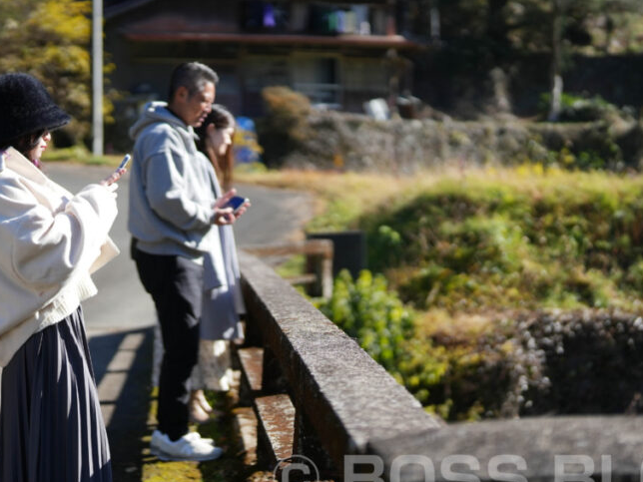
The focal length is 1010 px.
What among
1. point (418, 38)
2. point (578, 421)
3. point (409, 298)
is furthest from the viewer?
point (418, 38)

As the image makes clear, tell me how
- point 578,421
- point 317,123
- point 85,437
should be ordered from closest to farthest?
1. point 578,421
2. point 85,437
3. point 317,123

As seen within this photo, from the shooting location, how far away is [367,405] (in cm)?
242

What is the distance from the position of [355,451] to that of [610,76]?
43.8 metres

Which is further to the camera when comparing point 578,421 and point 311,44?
point 311,44

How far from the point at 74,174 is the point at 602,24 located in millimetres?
30866

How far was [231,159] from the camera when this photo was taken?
5.97 meters

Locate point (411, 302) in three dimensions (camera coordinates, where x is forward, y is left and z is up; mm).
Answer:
(12347, -1089, -747)

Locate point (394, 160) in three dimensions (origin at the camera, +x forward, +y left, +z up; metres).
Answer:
(29.48, -2.13, 2.35)

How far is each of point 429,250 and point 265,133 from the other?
55.8 ft

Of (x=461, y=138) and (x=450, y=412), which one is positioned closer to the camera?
(x=450, y=412)

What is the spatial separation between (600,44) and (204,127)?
139 ft

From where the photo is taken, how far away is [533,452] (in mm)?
1730

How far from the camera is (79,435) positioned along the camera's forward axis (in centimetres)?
321

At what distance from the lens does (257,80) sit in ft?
117

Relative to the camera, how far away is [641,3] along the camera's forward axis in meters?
39.9

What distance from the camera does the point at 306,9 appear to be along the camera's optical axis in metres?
36.4

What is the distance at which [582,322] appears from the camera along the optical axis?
11.2 metres

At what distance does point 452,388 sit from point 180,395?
18.9 ft

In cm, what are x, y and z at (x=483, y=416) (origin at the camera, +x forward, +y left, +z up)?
(1002, -158, -171)

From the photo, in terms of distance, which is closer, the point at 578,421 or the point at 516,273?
the point at 578,421

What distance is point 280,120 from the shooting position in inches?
1157

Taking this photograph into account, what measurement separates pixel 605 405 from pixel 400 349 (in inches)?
96.2
